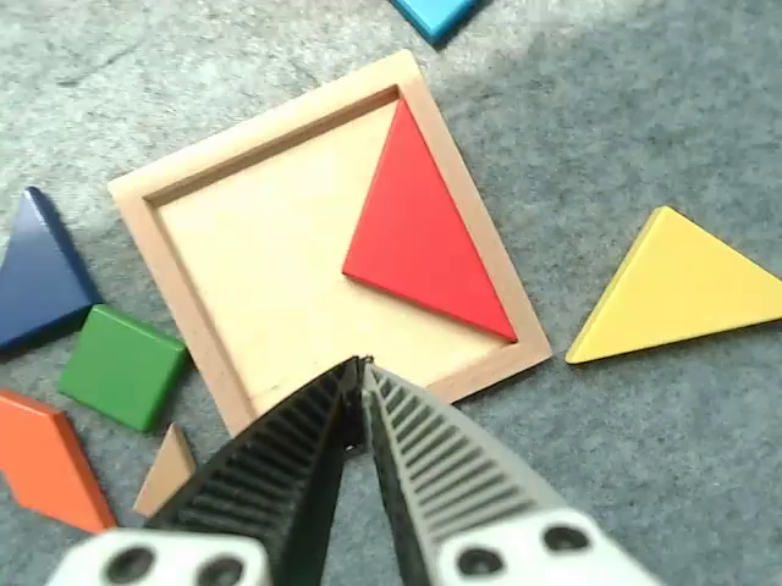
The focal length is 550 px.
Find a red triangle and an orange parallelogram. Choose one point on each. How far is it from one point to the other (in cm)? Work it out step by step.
Red triangle: pixel (422, 233), depth ~ 20.3 cm
Orange parallelogram: pixel (43, 458), depth ~ 19.7 cm
Offset in the image plane ~ 15.7 cm
Depth offset = 20.3 - 19.7 = 0.6 cm
Total distance = sqrt(offset in the image plane**2 + depth offset**2) = sqrt(15.7**2 + 0.6**2) = 15.7 cm
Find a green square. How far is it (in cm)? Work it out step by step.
Location: (122, 366)
Opposite edges: (76, 345), (170, 392)
Span in the image = sqrt((170 - 76)**2 + (392 - 345)**2) = 105 px
Real span ~ 3.7 cm
Depth = focal length * real span / span in the image = 550 * 3.7 / 105 = 19.4 cm
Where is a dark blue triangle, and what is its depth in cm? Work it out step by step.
Location: (43, 267)
Opposite edges: (15, 216), (53, 330)
Span in the image = sqrt((53 - 15)**2 + (330 - 216)**2) = 120 px
Real span ~ 4.2 cm
Depth = focal length * real span / span in the image = 550 * 4.2 / 120 = 19.2 cm
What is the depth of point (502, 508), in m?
0.082
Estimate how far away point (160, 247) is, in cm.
20.0
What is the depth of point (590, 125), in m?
0.213
